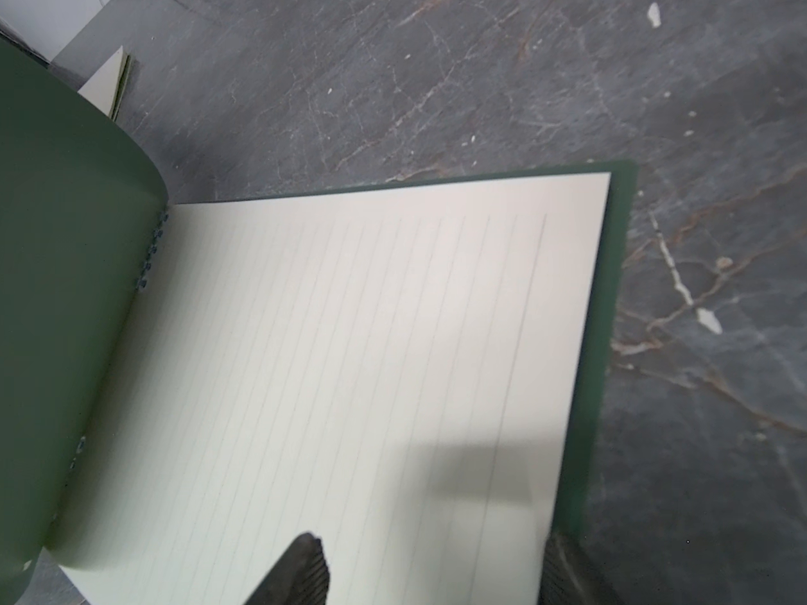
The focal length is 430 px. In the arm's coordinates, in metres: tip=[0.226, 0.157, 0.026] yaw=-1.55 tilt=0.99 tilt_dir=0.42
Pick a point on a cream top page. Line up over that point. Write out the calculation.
Cream top page: at (340, 383)
Going straight down, the gripper lands at: (473, 549)
Gap right in the picture ≈ -0.046 m
Gap up in the picture ≈ 0.045 m
Picture right, in the arm's axes = (cos(yaw), sin(yaw)) = (cos(-1.55), sin(-1.55)) = (0.021, -1.000)
Picture up, in the arm's axes = (-sin(yaw), cos(yaw)) = (1.000, 0.021)
Move = gap right · picture right + gap up · picture up = -0.046 · (0.021, -1.000) + 0.045 · (1.000, 0.021) = (0.044, 0.047) m
Target = tip + move = (0.226, 0.157) + (0.044, 0.047) = (0.270, 0.204) m
Length of the move = √(0.044² + 0.047²) = 0.064 m
Already lined up (within 0.02 m)? 0.064 ≥ 0.02, so no
